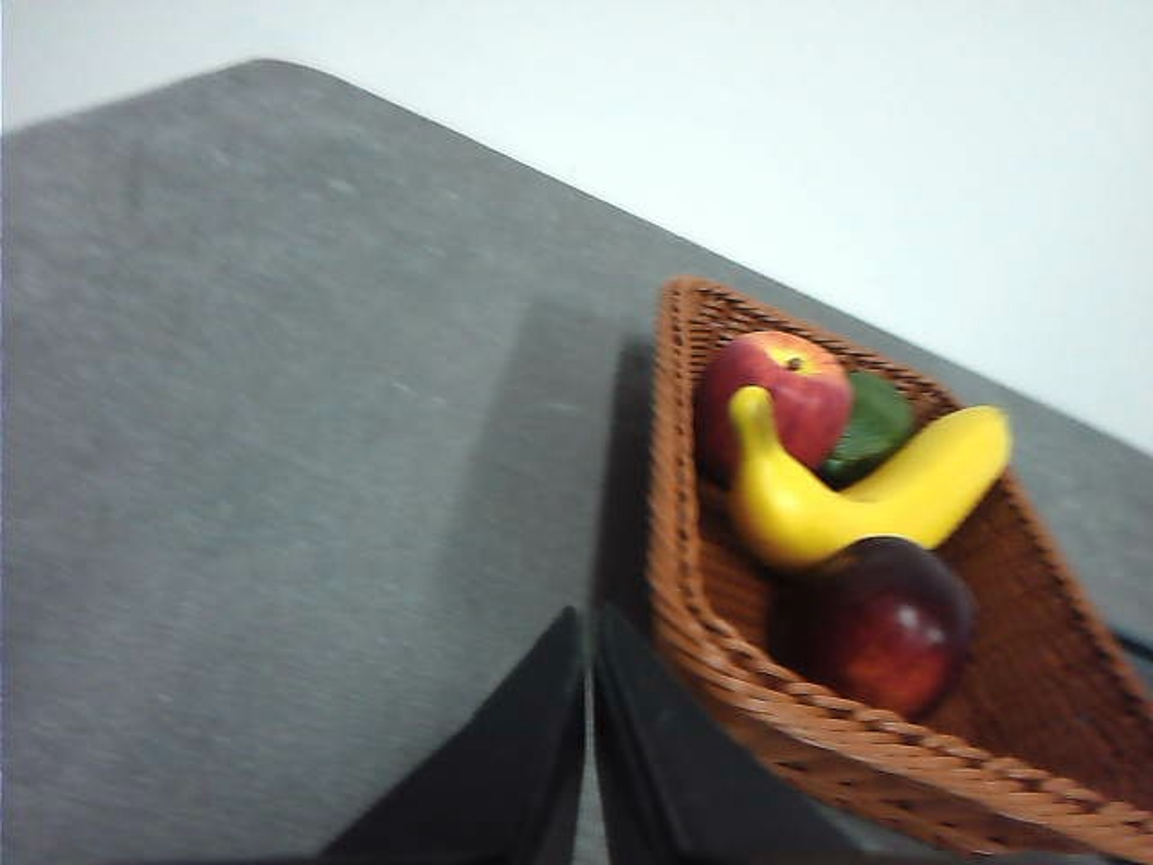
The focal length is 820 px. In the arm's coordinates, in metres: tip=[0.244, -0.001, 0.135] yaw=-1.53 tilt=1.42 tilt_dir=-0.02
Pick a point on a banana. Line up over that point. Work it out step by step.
Banana: at (847, 496)
Where the gripper would land: below the image
Gap right in the image ≈ 0.144 m
Gap up in the image ≈ 0.200 m
Image right, in the arm's axes = (cos(yaw), sin(yaw)) = (cos(-1.53), sin(-1.53)) = (0.041, -0.999)
Image up, in the arm's axes = (-sin(yaw), cos(yaw)) = (0.999, 0.041)
Move = gap right × image right + gap up × image up = 0.144 × (0.041, -0.999) + 0.200 × (0.999, 0.041) = (0.206, -0.136) m
Goal = tip + move = (0.244, -0.001) + (0.206, -0.136) = (0.450, -0.137) m
Length of the move = √(0.206² + (-0.136)²) = 0.247 m
Lined up before moving (within 0.02 m)? 0.247 ≥ 0.02, so no
